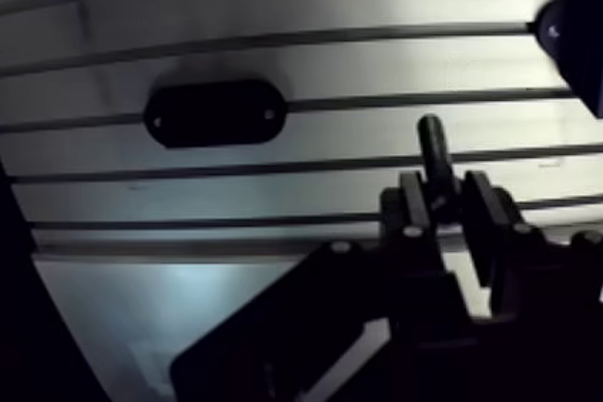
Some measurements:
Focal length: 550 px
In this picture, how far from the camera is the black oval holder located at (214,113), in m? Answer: 0.37 meters
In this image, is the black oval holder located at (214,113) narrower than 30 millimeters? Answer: no
